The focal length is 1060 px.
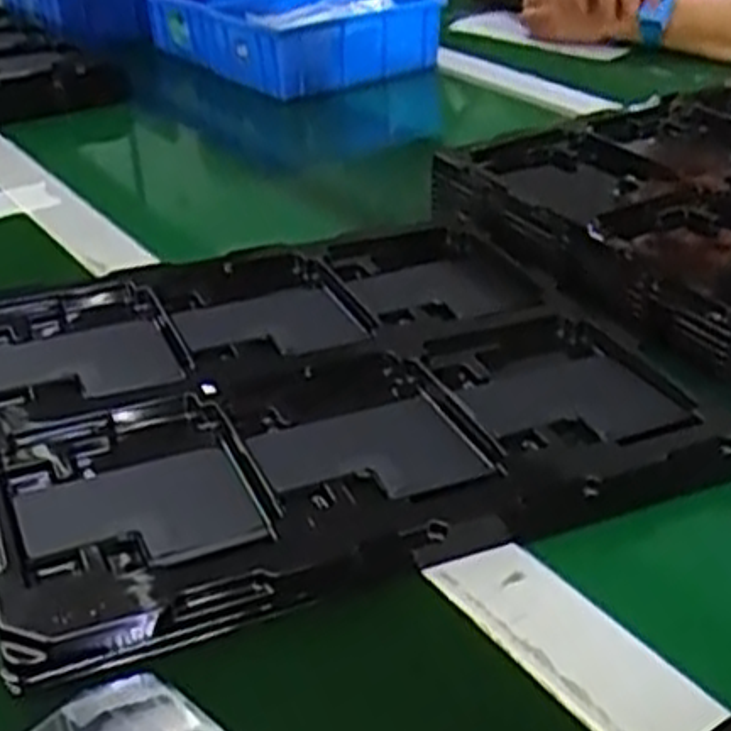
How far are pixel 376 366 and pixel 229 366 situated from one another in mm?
75

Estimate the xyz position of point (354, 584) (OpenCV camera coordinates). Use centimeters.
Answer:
(-0.4, 8.4, 40.6)

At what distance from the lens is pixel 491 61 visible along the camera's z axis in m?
1.203

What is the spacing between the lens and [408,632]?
0.409m

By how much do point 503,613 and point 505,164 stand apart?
430mm

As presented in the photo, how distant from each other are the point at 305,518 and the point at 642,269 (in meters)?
0.269

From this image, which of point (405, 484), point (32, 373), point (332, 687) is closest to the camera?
point (332, 687)

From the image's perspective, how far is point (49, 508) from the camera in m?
0.438

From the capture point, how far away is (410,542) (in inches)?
16.38

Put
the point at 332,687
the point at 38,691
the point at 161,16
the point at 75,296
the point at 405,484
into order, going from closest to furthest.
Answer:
the point at 38,691
the point at 332,687
the point at 405,484
the point at 75,296
the point at 161,16

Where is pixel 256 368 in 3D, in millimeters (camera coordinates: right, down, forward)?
(-55, 1, 536)

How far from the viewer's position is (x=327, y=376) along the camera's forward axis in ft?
1.729

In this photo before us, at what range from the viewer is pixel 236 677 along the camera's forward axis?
15.52 inches

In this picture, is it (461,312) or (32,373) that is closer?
(32,373)

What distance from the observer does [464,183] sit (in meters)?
0.741

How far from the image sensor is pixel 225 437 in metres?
0.483

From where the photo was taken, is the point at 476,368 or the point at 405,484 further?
the point at 476,368

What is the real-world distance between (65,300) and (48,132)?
38.7 cm

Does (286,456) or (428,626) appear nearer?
(428,626)

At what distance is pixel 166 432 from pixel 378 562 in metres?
0.136

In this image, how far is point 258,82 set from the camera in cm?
103.6

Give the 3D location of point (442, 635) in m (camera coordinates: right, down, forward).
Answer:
(0.030, 0.105, 0.410)

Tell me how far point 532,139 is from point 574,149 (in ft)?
0.109
